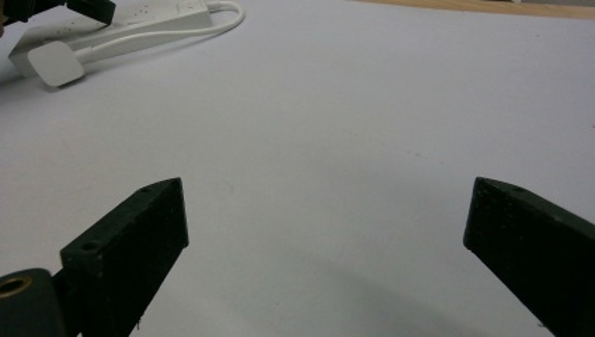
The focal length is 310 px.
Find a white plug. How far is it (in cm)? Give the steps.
Position in the image: (55, 65)
Opposite edges: (37, 73), (73, 55)
Size in the image = √((73 − 37)² + (73 − 55)²) = 40 px
Real size ≈ 3.7 cm
Depth = focal length × real size / size in the image = 310 × 3.7 / 40 = 28.7 cm
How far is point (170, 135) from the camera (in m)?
0.23
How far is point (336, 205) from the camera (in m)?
0.17
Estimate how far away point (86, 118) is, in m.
0.26
